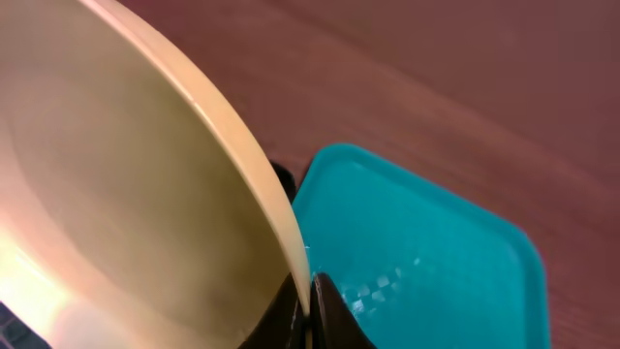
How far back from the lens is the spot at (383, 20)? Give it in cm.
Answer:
47.4 centimetres
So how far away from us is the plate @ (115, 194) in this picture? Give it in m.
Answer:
0.122 metres
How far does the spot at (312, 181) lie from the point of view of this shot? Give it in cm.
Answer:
34.5 centimetres
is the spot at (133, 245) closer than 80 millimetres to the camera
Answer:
no
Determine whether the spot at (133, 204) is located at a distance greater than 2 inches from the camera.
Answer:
yes
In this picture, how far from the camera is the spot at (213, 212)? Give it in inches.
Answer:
4.1 inches
